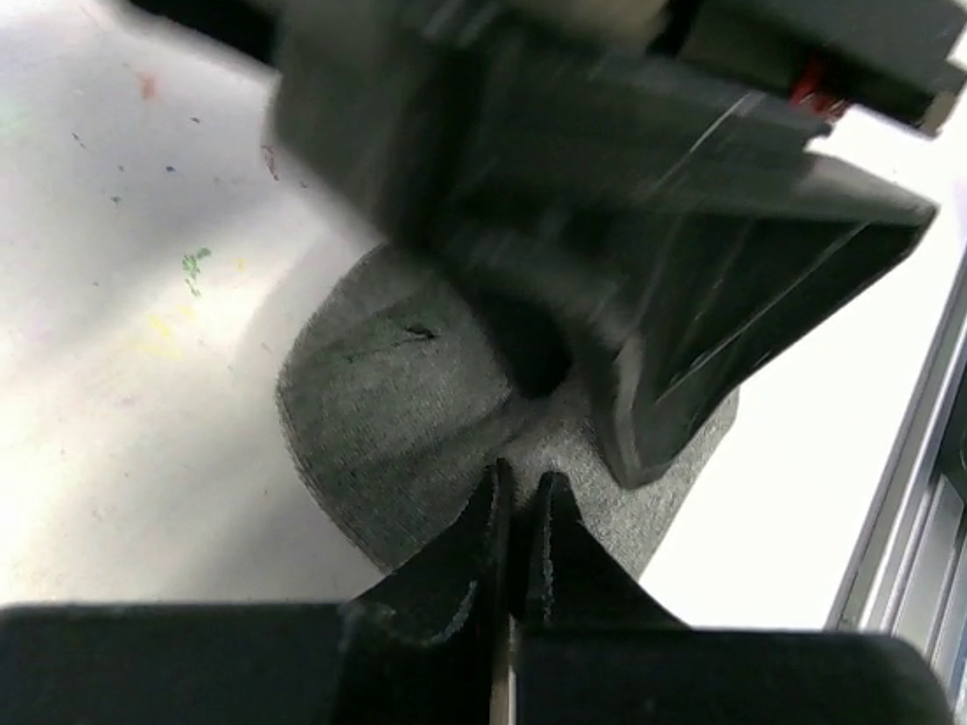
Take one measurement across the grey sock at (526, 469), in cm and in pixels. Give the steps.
Physical size ~ 9.3 cm
Endpoints: (283, 367), (667, 528)
Size in pixels = sqrt((667 - 283)**2 + (528 - 367)**2) = 416 px
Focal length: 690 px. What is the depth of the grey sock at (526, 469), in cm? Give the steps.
Depth = focal length * physical size / size in pixels = 690 * 9.3 / 416 = 15.4 cm
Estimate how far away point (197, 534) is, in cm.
13.5
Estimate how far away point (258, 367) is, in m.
0.148
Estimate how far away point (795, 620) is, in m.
0.234
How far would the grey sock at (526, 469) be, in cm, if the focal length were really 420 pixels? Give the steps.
Depth = focal length * physical size / size in pixels = 420 * 9.3 / 416 = 9.4 cm
